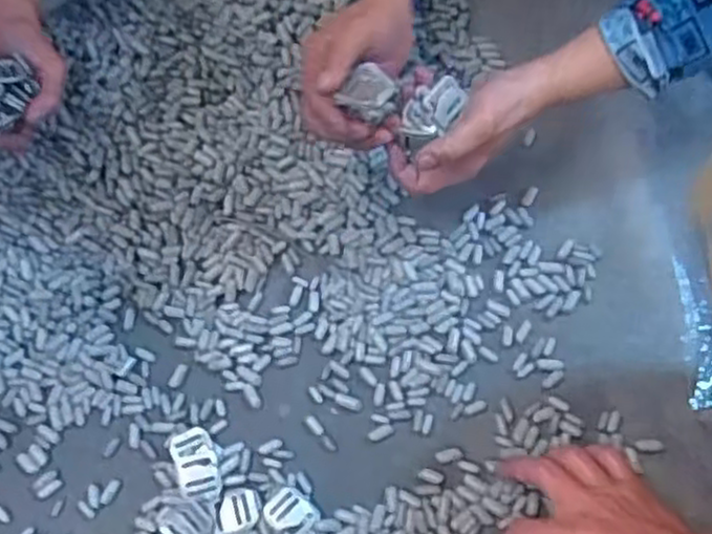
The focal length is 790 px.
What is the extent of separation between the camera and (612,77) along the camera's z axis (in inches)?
21.99

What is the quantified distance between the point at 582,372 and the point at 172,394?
0.324 m

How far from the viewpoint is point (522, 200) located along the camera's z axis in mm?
655

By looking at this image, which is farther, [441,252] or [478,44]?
[478,44]

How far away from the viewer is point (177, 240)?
680 millimetres

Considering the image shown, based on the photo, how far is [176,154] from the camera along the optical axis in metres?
0.686

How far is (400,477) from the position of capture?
23.08 inches

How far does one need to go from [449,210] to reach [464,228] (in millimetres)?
20

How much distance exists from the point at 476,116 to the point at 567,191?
173 millimetres

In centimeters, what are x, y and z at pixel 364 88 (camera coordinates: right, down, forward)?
(0.6, -12.5, 55.0)

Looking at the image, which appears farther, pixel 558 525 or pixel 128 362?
pixel 128 362

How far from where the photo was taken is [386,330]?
0.627 meters

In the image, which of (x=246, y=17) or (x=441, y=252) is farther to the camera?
(x=246, y=17)

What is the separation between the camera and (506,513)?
561 millimetres

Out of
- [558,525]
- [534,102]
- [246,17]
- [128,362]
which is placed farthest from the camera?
[246,17]

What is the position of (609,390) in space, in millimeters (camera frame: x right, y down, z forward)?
(195, 95, 597)

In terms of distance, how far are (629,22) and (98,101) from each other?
440 millimetres

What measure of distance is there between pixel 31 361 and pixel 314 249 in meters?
0.243

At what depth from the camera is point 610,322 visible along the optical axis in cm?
62.2

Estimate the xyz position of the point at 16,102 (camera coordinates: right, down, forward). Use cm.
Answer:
(-25.7, -12.5, 60.7)

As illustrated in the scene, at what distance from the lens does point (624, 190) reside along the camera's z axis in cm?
66.9

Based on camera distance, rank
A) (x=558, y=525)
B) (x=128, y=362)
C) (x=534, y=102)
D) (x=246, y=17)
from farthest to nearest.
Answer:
1. (x=246, y=17)
2. (x=128, y=362)
3. (x=534, y=102)
4. (x=558, y=525)

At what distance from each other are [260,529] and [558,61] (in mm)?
400
